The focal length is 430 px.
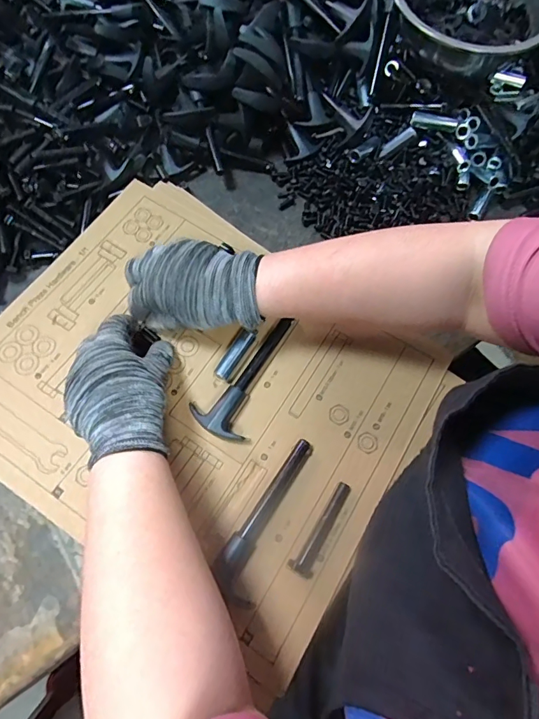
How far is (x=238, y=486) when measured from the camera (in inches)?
14.36

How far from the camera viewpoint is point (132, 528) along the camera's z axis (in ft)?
0.889

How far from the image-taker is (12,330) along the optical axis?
0.415m

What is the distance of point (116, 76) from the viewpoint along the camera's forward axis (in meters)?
0.480

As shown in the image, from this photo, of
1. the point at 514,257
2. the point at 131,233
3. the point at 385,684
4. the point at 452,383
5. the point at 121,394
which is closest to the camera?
the point at 385,684

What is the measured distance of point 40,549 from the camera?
0.384 meters

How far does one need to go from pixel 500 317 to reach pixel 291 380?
18.6 centimetres

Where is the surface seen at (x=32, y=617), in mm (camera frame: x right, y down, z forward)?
(-187, 203, 370)

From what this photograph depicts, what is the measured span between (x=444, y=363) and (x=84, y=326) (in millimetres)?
339

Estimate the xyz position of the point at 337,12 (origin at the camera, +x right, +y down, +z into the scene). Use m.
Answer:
(0.079, -0.403, 0.466)

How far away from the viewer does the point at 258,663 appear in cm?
32.7

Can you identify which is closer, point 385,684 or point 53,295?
point 385,684

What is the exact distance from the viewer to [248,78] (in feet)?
1.474

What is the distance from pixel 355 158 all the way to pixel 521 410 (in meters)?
0.344

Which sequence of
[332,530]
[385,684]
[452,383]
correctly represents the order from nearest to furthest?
[385,684]
[332,530]
[452,383]

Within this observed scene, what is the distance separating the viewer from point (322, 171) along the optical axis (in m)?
0.476

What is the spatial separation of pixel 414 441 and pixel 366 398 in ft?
0.177

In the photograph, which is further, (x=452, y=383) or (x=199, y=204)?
(x=199, y=204)

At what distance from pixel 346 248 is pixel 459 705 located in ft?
0.850

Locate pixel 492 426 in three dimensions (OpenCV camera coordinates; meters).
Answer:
(0.131, 0.038, 0.250)

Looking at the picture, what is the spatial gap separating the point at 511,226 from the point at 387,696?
27.0cm

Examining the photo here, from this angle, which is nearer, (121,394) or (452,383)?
(121,394)

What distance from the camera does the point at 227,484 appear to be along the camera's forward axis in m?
0.366
